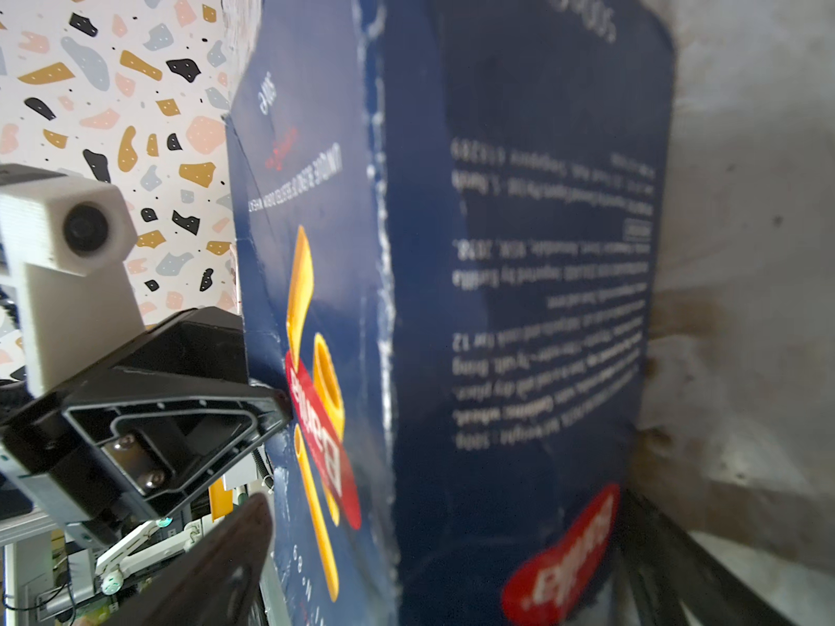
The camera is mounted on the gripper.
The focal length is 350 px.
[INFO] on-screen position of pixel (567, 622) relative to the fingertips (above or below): below
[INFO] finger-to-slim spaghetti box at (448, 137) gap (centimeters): 9
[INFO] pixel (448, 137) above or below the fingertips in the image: above
